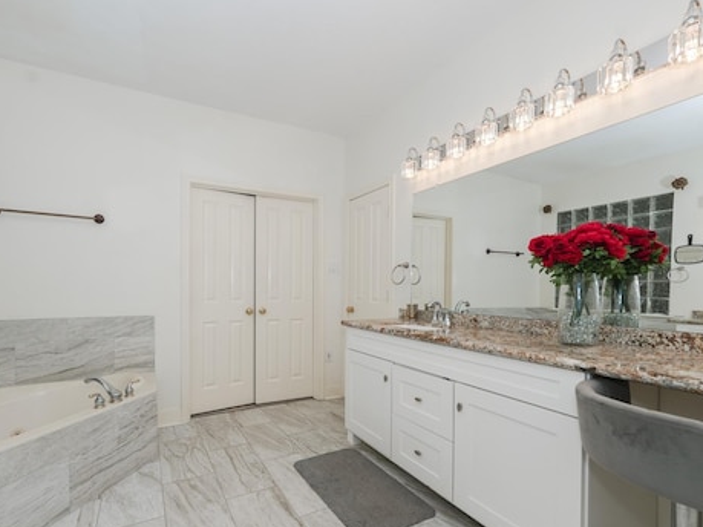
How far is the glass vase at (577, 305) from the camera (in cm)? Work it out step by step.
Edges: (580, 274), (580, 345)
Physical size ≈ 30.0 cm
Size in pixels = 345 − 274 = 71 px
Focal length ≈ 340 px
Depth = focal length × physical size / size in pixels = 340 × 30.0 / 71 = 143.7 cm
